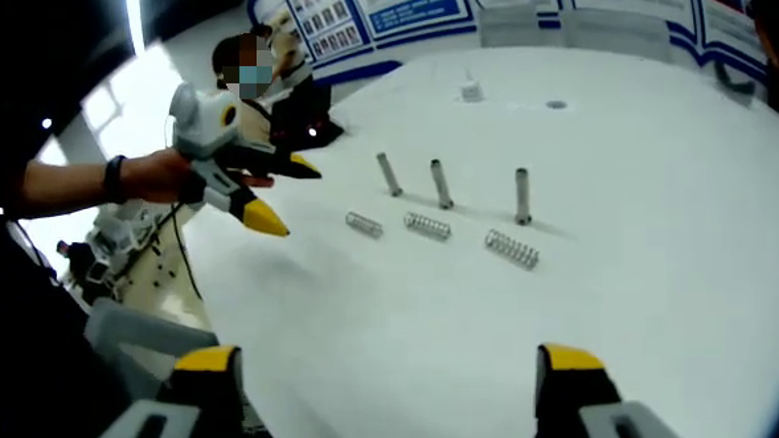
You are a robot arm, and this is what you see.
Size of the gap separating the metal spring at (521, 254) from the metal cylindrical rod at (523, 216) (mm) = 28
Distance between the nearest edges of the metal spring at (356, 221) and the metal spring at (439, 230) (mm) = 27
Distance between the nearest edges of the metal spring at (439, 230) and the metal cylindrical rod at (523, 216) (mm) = 66
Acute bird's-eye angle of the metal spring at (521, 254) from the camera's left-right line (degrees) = 51
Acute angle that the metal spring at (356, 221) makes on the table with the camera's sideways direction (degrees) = 42
